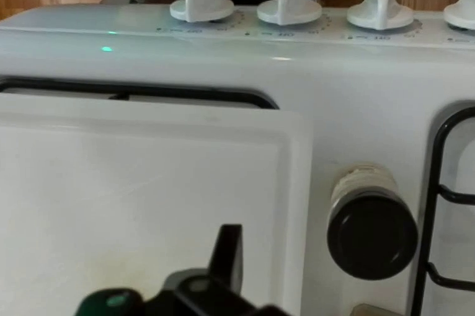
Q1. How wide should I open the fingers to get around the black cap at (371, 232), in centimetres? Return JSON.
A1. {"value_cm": 4.5}

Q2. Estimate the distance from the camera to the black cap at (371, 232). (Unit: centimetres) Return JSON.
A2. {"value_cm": 23.1}

